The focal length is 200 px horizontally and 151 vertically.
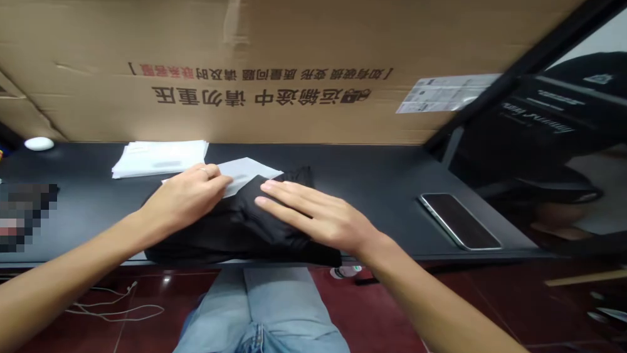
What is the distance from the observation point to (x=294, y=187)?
26.7cm

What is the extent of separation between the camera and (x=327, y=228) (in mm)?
224

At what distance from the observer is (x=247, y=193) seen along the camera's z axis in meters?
0.248

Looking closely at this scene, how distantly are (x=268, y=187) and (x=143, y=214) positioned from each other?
161mm

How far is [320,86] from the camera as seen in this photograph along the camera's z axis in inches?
17.63

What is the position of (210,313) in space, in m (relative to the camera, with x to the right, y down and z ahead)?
(-0.184, 0.338, 0.325)

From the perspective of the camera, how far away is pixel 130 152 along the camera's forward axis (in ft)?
1.247

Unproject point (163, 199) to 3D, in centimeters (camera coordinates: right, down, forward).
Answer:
(-17.7, 3.6, 20.1)

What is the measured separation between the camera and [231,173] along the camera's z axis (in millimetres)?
342

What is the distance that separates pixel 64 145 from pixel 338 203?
665 millimetres

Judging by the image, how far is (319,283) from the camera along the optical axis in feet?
3.656

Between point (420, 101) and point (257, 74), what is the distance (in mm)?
401

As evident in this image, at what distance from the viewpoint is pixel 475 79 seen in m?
0.565

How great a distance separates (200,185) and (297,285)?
13.02 inches

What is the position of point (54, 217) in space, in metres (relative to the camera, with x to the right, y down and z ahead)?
(-0.516, 0.111, 0.268)

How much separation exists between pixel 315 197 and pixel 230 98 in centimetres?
32.7

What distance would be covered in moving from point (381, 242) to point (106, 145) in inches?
24.85

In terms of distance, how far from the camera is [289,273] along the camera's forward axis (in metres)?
0.405
